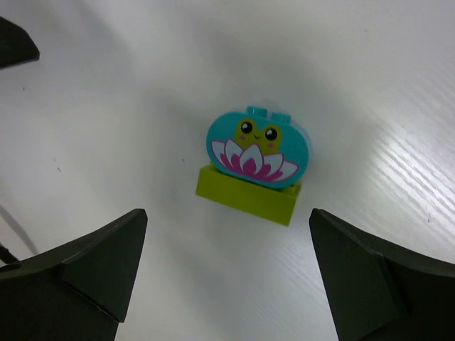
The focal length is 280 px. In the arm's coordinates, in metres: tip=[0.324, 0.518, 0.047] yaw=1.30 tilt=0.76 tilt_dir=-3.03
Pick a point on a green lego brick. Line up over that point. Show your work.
Green lego brick: pixel (269, 204)
Spot straight below the gripper: (242, 202)
Offset right in the image ~ 0.017 m
Offset up in the image ~ -0.001 m
Image right, in the arm's axes = (cos(yaw), sin(yaw)) = (cos(1.30), sin(1.30)) = (0.267, 0.964)
Image up, in the arm's axes = (-sin(yaw), cos(yaw)) = (-0.964, 0.267)
Move = offset right * image right + offset up * image up = 0.017 * (0.267, 0.964) + (-0.001) * (-0.964, 0.267) = (0.006, 0.016) m
New position = tip + move = (0.324, 0.518) + (0.006, 0.016) = (0.330, 0.534) m
Length of the move = sqrt(0.006**2 + 0.016**2) = 0.017 m
Lined up to begin with (within 0.02 m)? 0.017 < 0.02, so yes
